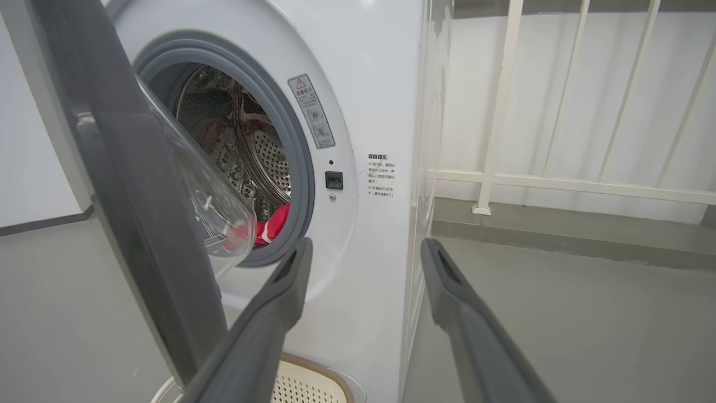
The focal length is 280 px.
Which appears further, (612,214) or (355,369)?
(612,214)

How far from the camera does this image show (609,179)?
3.430 ft

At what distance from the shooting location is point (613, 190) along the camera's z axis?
3.318 feet

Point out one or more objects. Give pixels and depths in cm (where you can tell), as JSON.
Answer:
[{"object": "grey ring", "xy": [302, 168]}, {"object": "drum", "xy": [263, 157], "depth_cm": 80.4}]

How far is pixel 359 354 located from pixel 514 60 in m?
1.185

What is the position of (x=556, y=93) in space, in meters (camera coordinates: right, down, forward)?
(0.754, -0.498, 1.015)

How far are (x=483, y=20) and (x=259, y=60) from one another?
107.4 cm

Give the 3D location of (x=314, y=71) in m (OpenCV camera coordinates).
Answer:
(-0.047, -0.163, 0.290)

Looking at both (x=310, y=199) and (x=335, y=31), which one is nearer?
(x=335, y=31)

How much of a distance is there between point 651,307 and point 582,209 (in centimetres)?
53.7

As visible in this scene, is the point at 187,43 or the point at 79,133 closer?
the point at 79,133

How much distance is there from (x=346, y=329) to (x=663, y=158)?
1.329 metres

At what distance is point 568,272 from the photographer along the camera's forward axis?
3.062 feet

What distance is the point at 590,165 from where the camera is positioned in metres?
1.056

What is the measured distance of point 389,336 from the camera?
0.398 metres

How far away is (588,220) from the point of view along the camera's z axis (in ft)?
3.675

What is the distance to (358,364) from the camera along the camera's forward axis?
1.468 feet

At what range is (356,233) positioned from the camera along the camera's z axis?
0.340m
